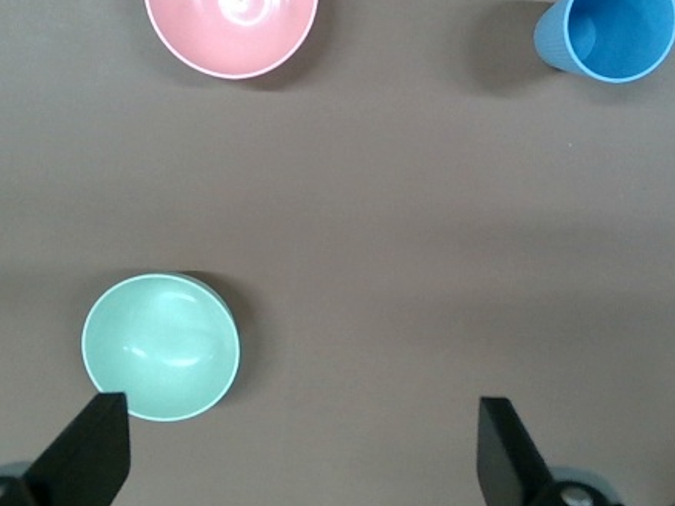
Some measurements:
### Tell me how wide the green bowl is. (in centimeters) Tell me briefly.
The breadth of the green bowl is about 13.4 centimeters.

